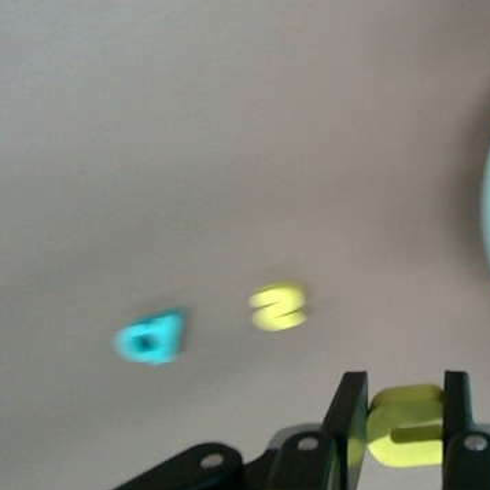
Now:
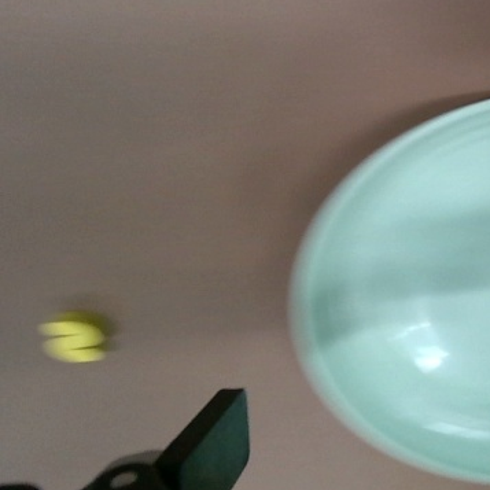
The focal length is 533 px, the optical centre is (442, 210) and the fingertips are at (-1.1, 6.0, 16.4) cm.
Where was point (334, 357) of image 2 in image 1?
out of view
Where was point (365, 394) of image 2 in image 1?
out of view
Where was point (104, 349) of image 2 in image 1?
[306, 312]
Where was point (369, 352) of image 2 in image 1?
out of view
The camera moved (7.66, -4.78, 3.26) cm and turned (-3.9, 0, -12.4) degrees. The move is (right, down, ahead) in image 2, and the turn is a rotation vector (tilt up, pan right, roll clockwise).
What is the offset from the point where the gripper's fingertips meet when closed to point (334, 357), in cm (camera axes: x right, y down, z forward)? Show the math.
Match in image 1: out of view, so can't triangulate
Depth ≈ 23.0 cm
Right of the camera = (x − centre x) × depth ÷ focal length = (334 − 442) × 23.0 ÷ 533 = -4.7 cm
Down from the camera = (y − centre y) × depth ÷ focal length = (357 − 210) × 23.0 ÷ 533 = 6.3 cm
From the fingertips = (right, down, depth) − fingertips = (-4.7, 6.3, 23.0) − (-1.1, 6.0, 16.4) = (-3.6, 0.3, 6.6) cm
If I closed now, would that point be between the fingertips? no
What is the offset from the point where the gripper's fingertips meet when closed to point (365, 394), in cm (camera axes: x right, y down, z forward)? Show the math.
Match in image 1: out of view, so can't triangulate
Depth ≈ 24.3 cm
Right of the camera = (x − centre x) × depth ÷ focal length = (365 − 442) × 24.3 ÷ 533 = -3.5 cm
Down from the camera = (y − centre y) × depth ÷ focal length = (394 − 210) × 24.3 ÷ 533 = 8.4 cm
From the fingertips = (right, down, depth) − fingertips = (-3.5, 8.4, 24.3) − (-1.1, 6.0, 16.4) = (-2.4, 2.4, 7.9) cm
If I closed now, would that point be between the fingertips? no
